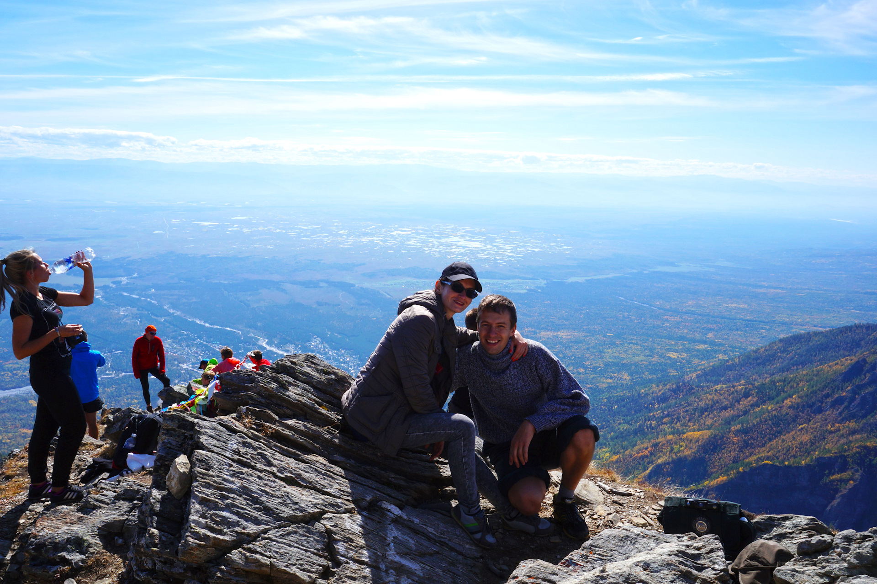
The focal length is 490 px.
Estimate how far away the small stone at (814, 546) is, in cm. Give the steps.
Opposite edges: (796, 549), (832, 540)
True size: about 38.3 cm
Size in the image = sqrt((832 - 796)^2 + (549 - 540)^2) = 37 px
Depth = focal length * true size / size in the image = 490 * 38.3 / 37 = 507.2 cm
